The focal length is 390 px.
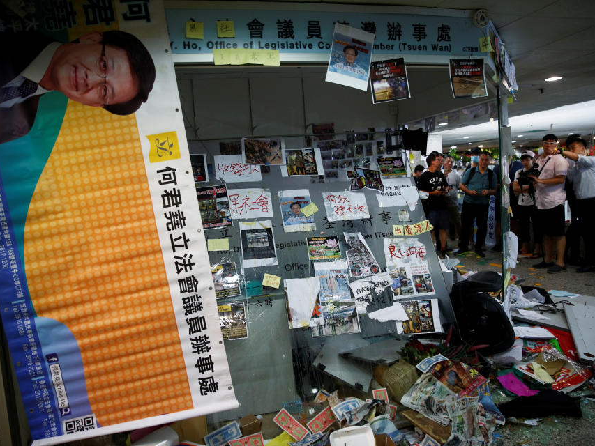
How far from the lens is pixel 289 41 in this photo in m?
2.13

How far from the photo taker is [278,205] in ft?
9.65

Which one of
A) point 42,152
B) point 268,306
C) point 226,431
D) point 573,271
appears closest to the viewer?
point 42,152

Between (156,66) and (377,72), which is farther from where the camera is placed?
(377,72)

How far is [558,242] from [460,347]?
374 centimetres

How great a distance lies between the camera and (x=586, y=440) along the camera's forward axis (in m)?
2.28

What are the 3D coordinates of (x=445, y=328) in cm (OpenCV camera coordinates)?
(113, 81, 297)

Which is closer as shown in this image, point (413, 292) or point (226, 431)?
point (226, 431)

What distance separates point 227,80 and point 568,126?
14.0 meters

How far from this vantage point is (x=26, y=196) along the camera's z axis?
1730 millimetres

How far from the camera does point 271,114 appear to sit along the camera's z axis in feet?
12.4

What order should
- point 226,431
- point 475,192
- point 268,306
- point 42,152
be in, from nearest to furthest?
point 42,152 → point 226,431 → point 268,306 → point 475,192

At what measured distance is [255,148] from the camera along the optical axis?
2923 millimetres

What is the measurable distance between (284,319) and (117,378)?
1.14 m

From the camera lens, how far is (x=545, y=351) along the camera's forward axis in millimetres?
3045

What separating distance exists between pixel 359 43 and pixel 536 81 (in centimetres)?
378

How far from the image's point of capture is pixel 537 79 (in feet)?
15.5

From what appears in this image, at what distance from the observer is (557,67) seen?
421cm

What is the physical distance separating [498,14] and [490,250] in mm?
5211

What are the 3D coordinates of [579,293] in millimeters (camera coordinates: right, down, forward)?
(3226, 810, 4439)

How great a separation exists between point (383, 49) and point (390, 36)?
0.30 ft

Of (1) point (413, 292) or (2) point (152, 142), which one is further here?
(1) point (413, 292)

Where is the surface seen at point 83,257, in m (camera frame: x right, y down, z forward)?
(-0.97, 0.16, 1.77)
